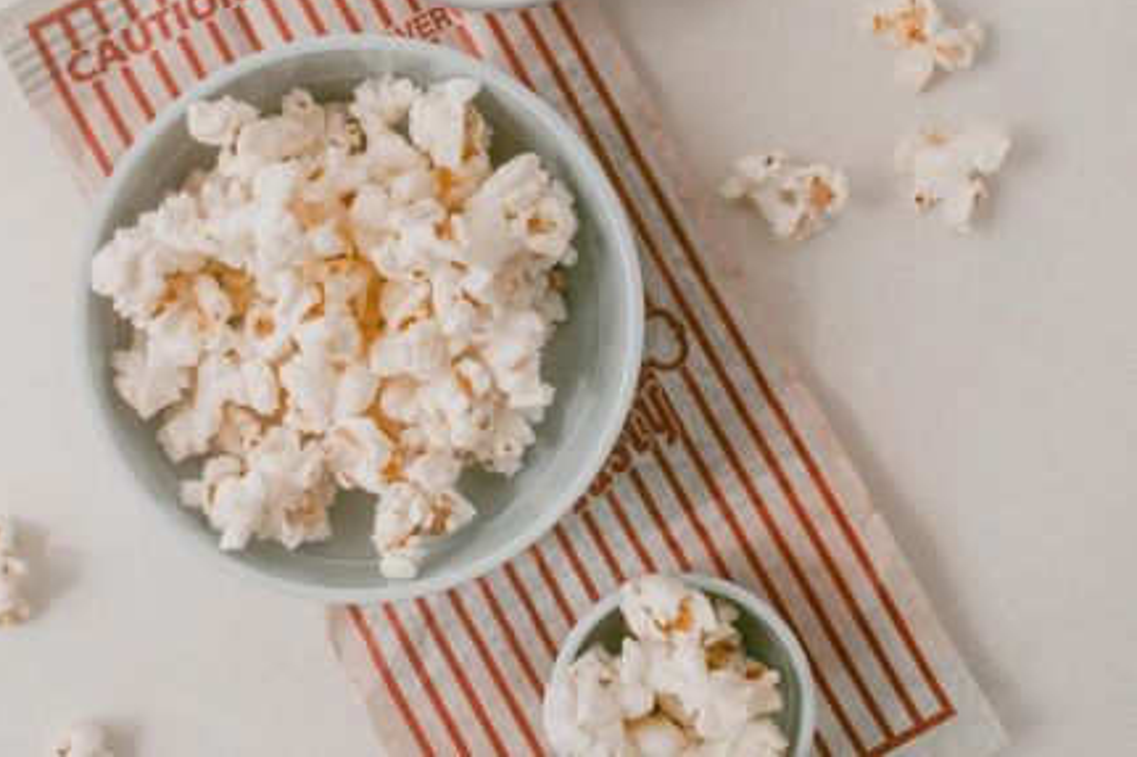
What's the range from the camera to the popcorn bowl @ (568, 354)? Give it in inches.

I'd say 25.5 inches.

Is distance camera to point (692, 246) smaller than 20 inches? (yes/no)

No.

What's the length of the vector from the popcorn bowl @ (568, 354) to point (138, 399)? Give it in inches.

I get 4.8 inches.

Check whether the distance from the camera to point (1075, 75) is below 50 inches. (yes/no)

Yes.

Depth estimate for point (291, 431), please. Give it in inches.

Estimated at 24.0 inches.

